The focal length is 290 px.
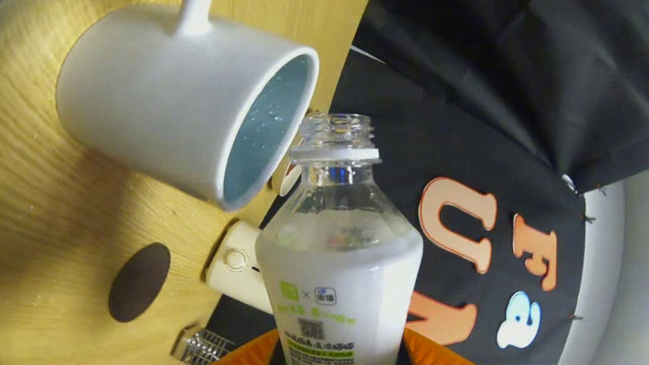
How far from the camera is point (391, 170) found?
0.843 m

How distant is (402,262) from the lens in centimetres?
8.1

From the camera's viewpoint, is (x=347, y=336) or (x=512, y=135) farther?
(x=512, y=135)

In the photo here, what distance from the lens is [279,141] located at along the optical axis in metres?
0.126

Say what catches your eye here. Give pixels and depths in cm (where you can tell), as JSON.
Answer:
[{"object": "cup", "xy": [183, 102], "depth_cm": 6.6}, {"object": "bottle", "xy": [341, 295], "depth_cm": 8.0}, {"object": "dark round coaster", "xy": [138, 281], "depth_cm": 19.2}, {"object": "wooden table", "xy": [31, 169]}]

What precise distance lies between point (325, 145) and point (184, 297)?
357mm

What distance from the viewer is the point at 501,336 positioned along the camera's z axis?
68.2cm

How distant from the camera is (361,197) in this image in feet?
0.308

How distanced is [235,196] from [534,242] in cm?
118.4

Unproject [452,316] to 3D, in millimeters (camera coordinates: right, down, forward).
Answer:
(347, 415, 669)

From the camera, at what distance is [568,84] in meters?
0.754

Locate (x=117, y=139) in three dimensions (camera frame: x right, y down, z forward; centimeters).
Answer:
(-6.3, -1.6, 7.3)

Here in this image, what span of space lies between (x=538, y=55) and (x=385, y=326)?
1112mm

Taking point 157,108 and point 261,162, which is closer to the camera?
point 157,108

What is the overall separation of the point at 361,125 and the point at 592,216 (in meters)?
1.960

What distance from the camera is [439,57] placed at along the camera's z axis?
3.016 ft

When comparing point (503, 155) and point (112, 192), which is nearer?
point (112, 192)

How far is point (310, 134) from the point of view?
0.313 ft
